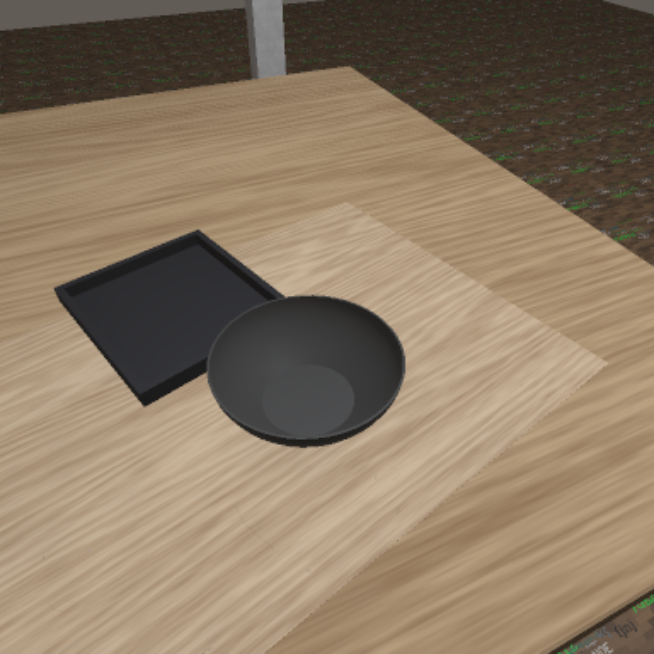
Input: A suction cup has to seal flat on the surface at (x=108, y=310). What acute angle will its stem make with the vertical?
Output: 0 degrees
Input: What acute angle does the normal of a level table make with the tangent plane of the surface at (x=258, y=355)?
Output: 44 degrees
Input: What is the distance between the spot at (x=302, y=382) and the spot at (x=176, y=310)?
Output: 16.2cm
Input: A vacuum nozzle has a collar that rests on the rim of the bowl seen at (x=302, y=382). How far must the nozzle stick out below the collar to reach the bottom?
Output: 4.9cm
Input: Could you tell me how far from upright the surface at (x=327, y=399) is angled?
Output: 90 degrees
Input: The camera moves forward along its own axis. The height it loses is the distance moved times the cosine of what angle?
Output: 48 degrees
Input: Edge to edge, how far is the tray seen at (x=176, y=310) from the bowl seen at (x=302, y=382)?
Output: 2.7cm
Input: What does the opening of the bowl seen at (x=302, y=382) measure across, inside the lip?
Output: 14.8cm
